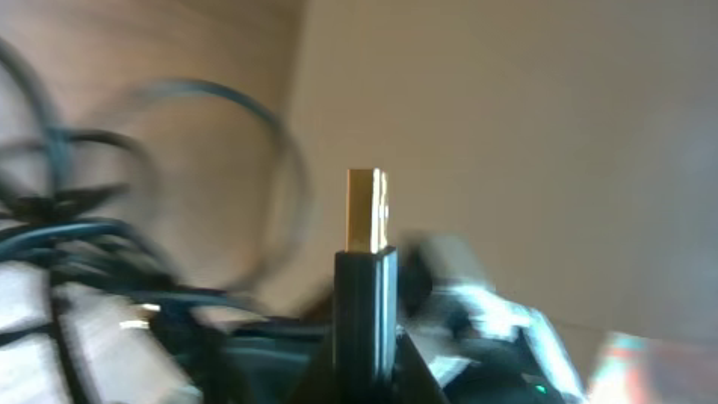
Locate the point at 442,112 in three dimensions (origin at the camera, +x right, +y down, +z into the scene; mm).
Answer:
(145, -156, 847)

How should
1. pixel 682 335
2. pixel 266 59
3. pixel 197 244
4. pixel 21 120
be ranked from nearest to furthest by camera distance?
pixel 21 120 < pixel 197 244 < pixel 266 59 < pixel 682 335

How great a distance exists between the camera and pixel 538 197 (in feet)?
2.72

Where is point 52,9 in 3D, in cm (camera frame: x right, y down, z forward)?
(-23.5, -14.7, 37.2)

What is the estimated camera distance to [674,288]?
31.86 inches

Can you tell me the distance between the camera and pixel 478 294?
0.24m

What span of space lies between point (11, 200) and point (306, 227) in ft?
1.92

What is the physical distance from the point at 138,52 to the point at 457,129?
0.53 metres

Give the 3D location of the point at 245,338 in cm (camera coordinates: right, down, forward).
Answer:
(-4.7, 5.7, 21.0)

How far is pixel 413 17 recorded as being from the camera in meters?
0.83

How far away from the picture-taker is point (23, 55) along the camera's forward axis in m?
0.36

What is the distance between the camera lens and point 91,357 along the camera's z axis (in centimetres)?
53.0

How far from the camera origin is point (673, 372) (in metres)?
2.26

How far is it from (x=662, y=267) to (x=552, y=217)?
0.20 meters

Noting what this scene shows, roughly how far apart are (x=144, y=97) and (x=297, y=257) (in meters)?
0.51

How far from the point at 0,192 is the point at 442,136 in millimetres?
643

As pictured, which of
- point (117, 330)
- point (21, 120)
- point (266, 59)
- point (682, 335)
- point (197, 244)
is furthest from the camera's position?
point (682, 335)

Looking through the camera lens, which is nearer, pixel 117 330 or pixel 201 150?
pixel 117 330

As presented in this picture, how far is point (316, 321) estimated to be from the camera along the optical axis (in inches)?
9.27

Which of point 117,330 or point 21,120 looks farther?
point 117,330

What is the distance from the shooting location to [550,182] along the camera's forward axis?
2.689 feet

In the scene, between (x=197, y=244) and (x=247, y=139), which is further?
(x=247, y=139)

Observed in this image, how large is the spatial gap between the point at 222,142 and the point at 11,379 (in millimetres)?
368
